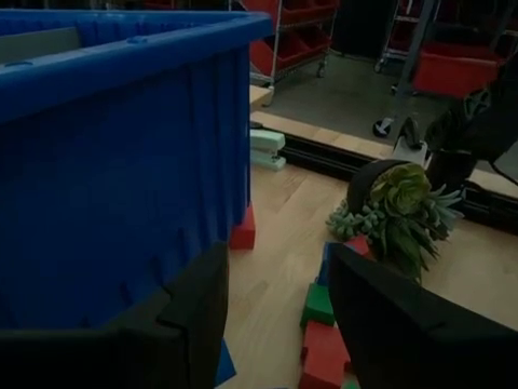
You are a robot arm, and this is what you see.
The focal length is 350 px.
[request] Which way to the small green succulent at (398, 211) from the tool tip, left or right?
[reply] Right.
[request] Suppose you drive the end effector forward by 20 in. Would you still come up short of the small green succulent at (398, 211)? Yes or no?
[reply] No.
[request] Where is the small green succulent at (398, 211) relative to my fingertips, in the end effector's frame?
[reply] 6.0 in right, 3.5 in down and 10.3 in forward.
